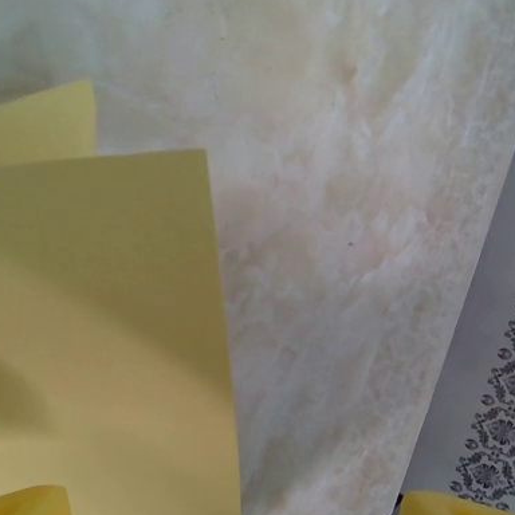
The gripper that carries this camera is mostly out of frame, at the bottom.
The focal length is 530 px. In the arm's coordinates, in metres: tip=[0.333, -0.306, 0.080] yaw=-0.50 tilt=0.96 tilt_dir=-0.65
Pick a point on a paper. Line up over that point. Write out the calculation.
Paper: at (47, 125)
Spot straight below the gripper: (32, 390)
Gap right in the picture ≈ 0.022 m
Gap up in the picture ≈ 0.054 m
Picture right, in the arm's axes = (cos(yaw), sin(yaw)) = (cos(-0.50), sin(-0.50)) = (0.878, -0.479)
Picture up, in the arm's axes = (-sin(yaw), cos(yaw)) = (0.479, 0.878)
Move = gap right * picture right + gap up * picture up = 0.022 * (0.878, -0.479) + 0.054 * (0.479, 0.878) = (0.045, 0.037) m
New position = tip + move = (0.333, -0.306) + (0.045, 0.037) = (0.378, -0.269) m
Distance to move = sqrt(0.045^2 + 0.037^2) = 0.058 m
Lined up before moving (within 0.02 m)? 0.058 >= 0.02, so no
